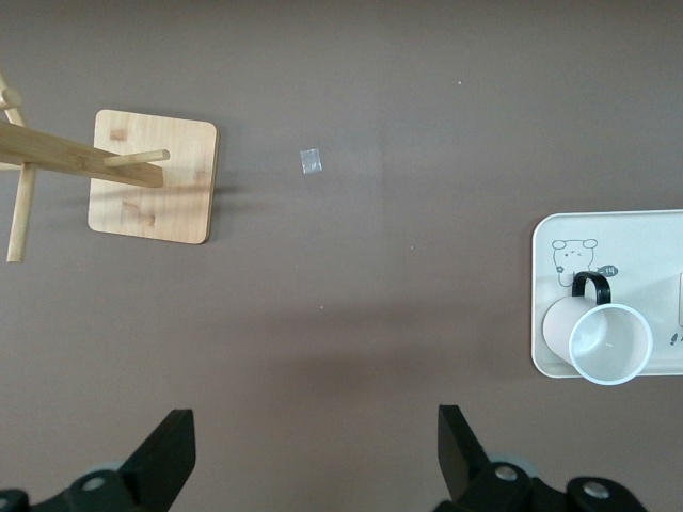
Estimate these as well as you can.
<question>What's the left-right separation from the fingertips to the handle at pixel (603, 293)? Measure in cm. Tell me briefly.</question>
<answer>30.9 centimetres right, more or less.</answer>
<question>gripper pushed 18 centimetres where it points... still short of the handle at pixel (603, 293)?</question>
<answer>yep</answer>
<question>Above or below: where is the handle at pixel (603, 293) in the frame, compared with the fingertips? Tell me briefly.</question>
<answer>The handle at pixel (603, 293) appears above the fingertips in the frame.</answer>
